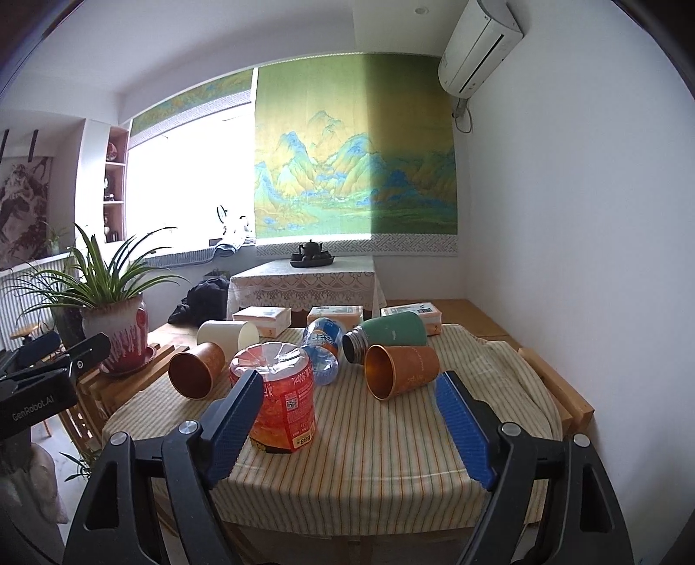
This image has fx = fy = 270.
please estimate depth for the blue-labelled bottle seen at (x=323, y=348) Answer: I'd say 35.7 centimeters.
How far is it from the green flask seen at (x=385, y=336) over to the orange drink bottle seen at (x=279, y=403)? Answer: ~21.1 centimeters
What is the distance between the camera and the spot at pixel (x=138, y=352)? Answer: 40.9 centimeters or so.
